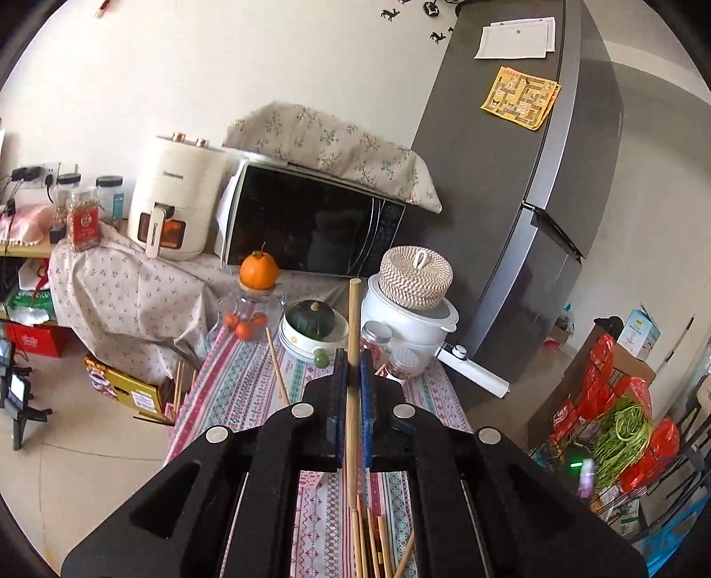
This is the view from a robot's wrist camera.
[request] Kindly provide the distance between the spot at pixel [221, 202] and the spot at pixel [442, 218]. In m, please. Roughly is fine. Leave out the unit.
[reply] 0.67
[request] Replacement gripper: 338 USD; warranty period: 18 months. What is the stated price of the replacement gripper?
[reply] The replacement gripper is priced at 338 USD.
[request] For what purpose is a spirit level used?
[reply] A spirit level is used to check whether a surface is horizontal or vertical.
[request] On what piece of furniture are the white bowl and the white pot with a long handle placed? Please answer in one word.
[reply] Table
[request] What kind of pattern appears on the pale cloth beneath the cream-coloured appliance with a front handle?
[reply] Small floral sprigs
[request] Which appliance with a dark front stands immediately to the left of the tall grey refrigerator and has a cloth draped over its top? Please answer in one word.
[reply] Microwave
